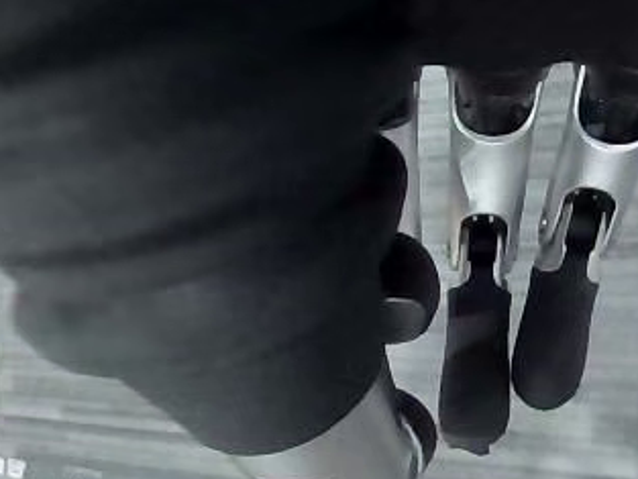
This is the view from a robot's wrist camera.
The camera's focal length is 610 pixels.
Checking the spot at pixel (x=380, y=374) against the spot at pixel (x=80, y=473), the farther from the camera turns out to be the spot at pixel (x=80, y=473).
Checking the spot at pixel (x=45, y=459) against the spot at pixel (x=371, y=239), the farther from the camera turns out to be the spot at pixel (x=45, y=459).
The spot at pixel (x=321, y=371) is at a depth of 7.5 cm.
